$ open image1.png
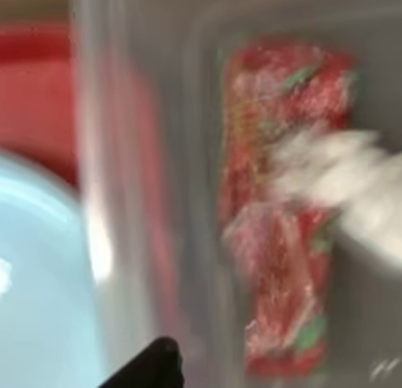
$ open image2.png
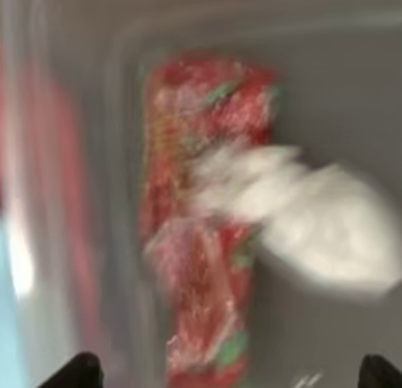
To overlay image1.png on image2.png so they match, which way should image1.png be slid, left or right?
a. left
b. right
a
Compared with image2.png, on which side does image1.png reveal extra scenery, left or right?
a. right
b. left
b
